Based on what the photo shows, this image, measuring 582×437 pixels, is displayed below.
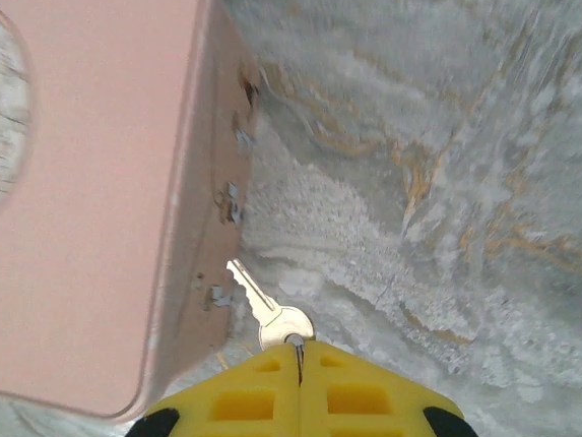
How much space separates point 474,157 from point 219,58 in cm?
13.9

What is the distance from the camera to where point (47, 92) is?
159 millimetres

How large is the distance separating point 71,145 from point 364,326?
162mm

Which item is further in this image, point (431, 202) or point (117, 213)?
point (431, 202)

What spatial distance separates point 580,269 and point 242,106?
19.0 cm

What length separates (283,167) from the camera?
22.8 cm

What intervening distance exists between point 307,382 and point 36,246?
13.2cm

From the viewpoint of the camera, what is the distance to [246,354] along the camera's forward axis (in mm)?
221

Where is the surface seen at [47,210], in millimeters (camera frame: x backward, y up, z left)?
(-154, 3, 95)

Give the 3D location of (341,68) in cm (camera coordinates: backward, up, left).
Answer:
(-22.7, 8.6, -2.9)

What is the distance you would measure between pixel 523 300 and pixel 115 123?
206mm

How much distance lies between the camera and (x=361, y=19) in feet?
0.748

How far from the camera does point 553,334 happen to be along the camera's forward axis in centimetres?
19.4

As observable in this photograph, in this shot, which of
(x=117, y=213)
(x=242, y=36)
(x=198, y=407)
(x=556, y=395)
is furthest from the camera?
(x=242, y=36)

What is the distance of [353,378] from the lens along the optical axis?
0.240 feet

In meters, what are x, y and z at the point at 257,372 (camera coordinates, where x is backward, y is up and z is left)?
(-0.077, -0.030, 0.006)

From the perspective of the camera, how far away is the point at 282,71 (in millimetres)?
233

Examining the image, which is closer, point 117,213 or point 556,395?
point 117,213

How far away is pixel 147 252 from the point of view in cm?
14.5

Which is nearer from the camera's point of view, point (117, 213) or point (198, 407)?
point (198, 407)

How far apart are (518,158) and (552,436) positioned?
138 millimetres

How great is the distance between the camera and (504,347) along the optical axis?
0.648 ft

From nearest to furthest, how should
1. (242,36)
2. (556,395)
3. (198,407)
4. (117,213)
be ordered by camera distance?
(198,407)
(117,213)
(556,395)
(242,36)
